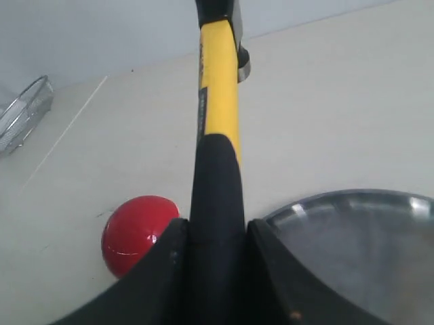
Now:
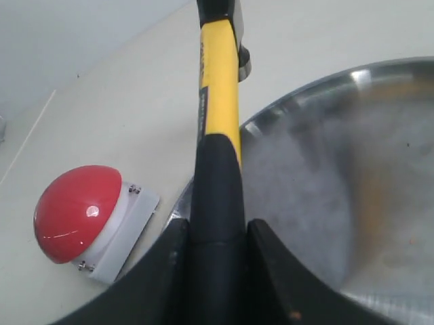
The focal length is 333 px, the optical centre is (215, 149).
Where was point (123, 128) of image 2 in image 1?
[174, 147]
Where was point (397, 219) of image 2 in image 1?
out of view
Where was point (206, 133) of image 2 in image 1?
moved
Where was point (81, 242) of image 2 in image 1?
hidden
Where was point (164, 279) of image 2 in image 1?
on the gripper
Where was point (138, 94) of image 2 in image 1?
[192, 116]
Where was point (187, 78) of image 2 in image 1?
[241, 121]
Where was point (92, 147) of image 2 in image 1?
[142, 155]
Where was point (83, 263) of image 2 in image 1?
hidden
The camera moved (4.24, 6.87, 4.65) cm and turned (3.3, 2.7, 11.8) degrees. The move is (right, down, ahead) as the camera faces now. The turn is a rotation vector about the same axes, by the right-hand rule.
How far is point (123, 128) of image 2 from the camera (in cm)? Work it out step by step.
In image 1: (174, 147)
Lens distortion: small
Without the rotation = (174, 147) rotated by (-3.3, -2.7, -11.8) degrees = (160, 176)
Disparity in y = 176 - 128 = 48 px
Pixels from centre = 176 - 149 = 27 px
Depth = (focal length * move down - pixels from centre * move ahead) / disparity = (333 * 6.87 - 27 * 4.65) / 48 = (2287.71 - 125.55) / 48 = 2162.16 / 48 = 45.0 cm
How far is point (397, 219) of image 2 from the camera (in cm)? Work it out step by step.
In image 1: out of view, so can't triangulate
Depth by eye ≈ 16.7 cm
